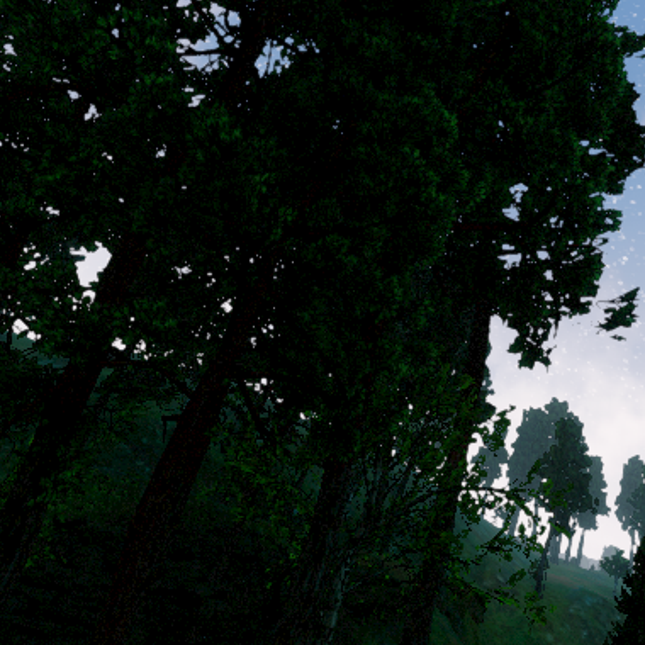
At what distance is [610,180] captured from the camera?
107 ft

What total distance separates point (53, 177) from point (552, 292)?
2080cm

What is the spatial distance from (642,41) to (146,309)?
65.7 ft

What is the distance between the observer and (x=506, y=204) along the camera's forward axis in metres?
20.5

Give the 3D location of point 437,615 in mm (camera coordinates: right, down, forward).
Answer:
(9766, 23791, 46962)

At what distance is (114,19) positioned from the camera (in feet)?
38.5

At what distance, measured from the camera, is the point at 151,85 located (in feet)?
30.3

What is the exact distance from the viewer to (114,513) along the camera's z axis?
3354 cm

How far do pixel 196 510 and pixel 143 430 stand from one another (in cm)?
2618

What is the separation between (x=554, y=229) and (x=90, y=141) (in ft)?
58.0

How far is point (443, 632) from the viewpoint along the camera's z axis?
44667mm

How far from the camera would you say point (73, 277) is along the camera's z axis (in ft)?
33.3

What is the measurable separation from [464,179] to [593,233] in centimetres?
1160

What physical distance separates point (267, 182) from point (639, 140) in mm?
27368

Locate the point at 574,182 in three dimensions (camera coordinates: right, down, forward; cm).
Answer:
(890, -501, 1796)

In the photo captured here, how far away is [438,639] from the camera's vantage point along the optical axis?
1699 inches

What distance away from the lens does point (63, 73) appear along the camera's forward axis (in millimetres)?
12274

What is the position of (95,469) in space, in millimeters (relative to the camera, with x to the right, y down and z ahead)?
(-13435, 8503, 35260)
